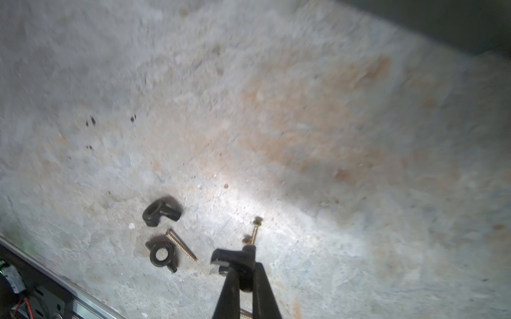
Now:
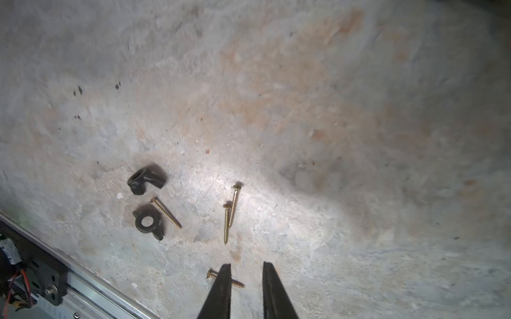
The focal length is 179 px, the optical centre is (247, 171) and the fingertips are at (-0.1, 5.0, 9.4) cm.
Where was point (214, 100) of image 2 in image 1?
[235, 137]
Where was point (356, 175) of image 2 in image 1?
[381, 215]
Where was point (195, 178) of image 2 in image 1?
[212, 212]
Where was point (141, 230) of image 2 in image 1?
[155, 264]
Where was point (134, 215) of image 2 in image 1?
[147, 247]
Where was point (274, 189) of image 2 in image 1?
[295, 225]
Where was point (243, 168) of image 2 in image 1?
[263, 204]
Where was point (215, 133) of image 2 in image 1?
[235, 169]
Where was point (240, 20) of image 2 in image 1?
[264, 61]
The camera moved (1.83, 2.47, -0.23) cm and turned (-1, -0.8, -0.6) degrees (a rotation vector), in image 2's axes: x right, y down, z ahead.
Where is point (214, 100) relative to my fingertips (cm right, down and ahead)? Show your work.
Same point in image 1: (235, 137)
Lens distortion: small, but non-square pixels can throw off triangulation
Depth by eye ≈ 14.2 cm
Right of the camera ≈ -2.6 cm
Down from the camera ≈ -5.2 cm
From the fingertips = (right, down, depth) - fingertips = (-2.6, -5.2, 14.2) - (-0.1, 5.0, 9.4) = (-2.5, -10.2, 4.8) cm
If I closed now, would that point be between the fingertips? no
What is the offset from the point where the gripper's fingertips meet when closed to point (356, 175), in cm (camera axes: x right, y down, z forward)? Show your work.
Same point in image 1: (381, 215)
Lens distortion: small, but non-square pixels can throw off triangulation
Depth by eye ≈ 12.6 cm
Right of the camera = (x - centre x) × depth / focal length = (356 - 247) × 12.6 / 179 = 7.7 cm
Down from the camera = (y - centre y) × depth / focal length = (175 - 171) × 12.6 / 179 = 0.3 cm
From the fingertips = (right, down, depth) - fingertips = (7.7, 0.3, 12.6) - (-0.1, 5.0, 9.4) = (7.8, -4.7, 3.2) cm
If I closed now, would that point be between the fingertips? no
